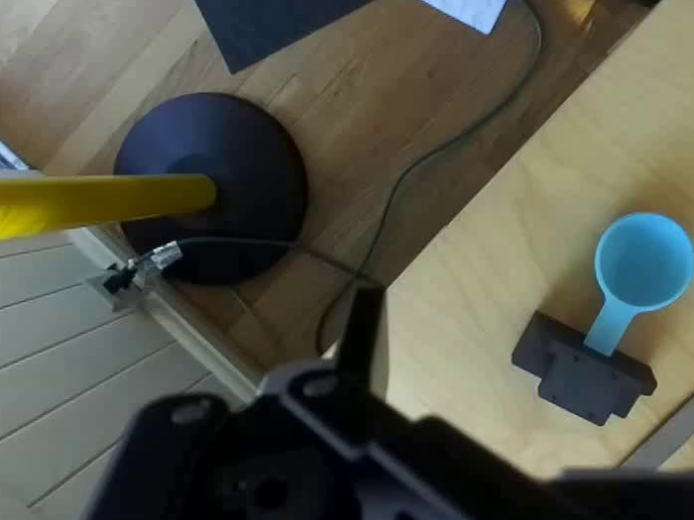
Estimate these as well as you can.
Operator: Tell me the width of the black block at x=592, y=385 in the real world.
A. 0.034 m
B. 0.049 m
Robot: B. 0.049 m
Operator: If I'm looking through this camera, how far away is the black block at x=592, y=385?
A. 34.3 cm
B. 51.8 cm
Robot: B. 51.8 cm
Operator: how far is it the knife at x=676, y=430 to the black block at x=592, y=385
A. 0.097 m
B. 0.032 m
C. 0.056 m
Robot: A. 0.097 m
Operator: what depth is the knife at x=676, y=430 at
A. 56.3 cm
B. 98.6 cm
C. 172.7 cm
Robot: A. 56.3 cm
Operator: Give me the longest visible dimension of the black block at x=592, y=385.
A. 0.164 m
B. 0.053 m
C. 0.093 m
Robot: C. 0.093 m
